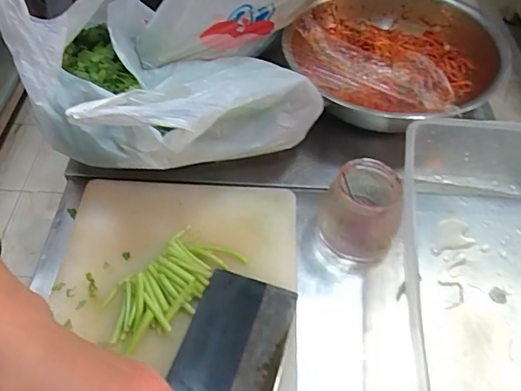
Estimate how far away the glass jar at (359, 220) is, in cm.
52.7
